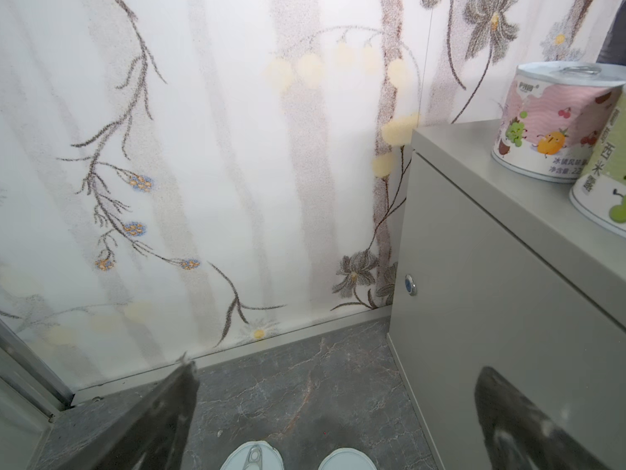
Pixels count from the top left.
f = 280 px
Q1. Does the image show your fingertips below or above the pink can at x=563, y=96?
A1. below

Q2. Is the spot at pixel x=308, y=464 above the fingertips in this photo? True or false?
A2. false

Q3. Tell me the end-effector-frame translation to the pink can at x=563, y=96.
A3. 5.7 in to the right / 2.8 in up / 4.9 in forward

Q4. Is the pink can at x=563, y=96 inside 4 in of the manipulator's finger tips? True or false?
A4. false

